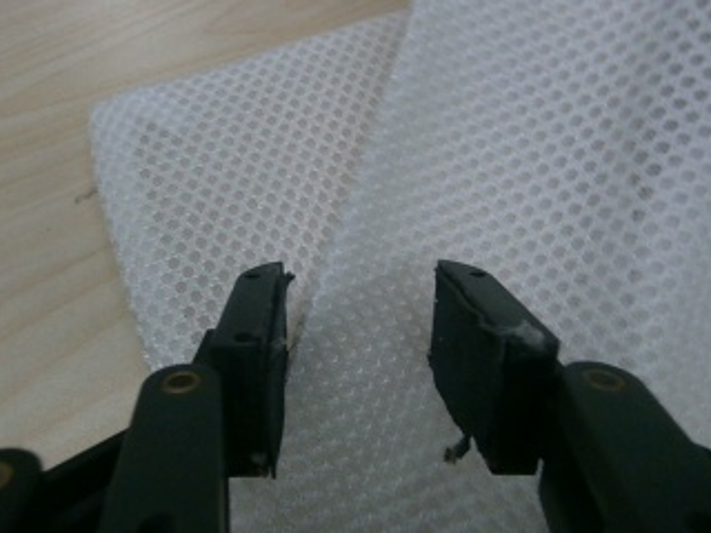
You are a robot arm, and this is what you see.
Comparing pixel 349,136 with pixel 334,449, the object at greater depth is pixel 349,136.
Looking through the camera, pixel 612,276 is about 12.9 cm away.
Between pixel 456,227 and pixel 281,136, the one more in the foreground is pixel 456,227.
The camera is separated from pixel 9,265 by 12.1 cm.
The estimated depth of pixel 694,267 from the camera is 13.1 cm.
